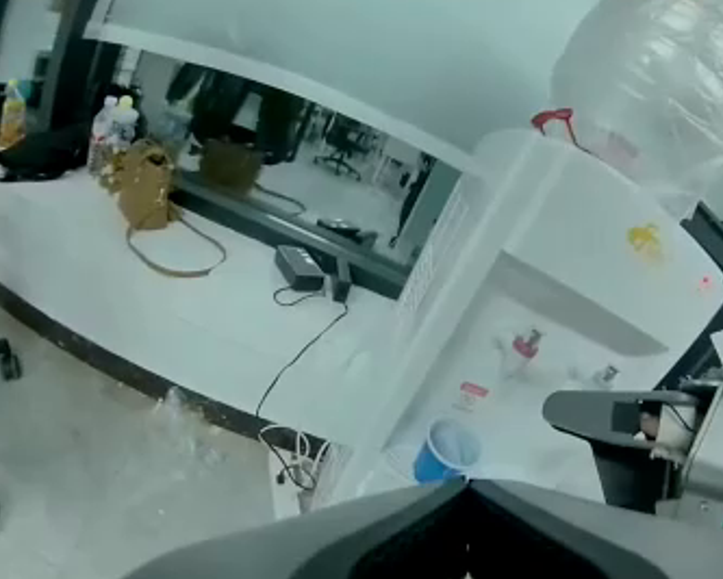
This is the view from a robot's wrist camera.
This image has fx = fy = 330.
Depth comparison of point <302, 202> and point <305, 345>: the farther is point <302, 202>.
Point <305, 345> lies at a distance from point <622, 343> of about 23.0 inches.
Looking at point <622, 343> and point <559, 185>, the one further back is point <622, 343>.
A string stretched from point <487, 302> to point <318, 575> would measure 11.2 inches.
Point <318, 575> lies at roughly 2.0 inches from the camera.
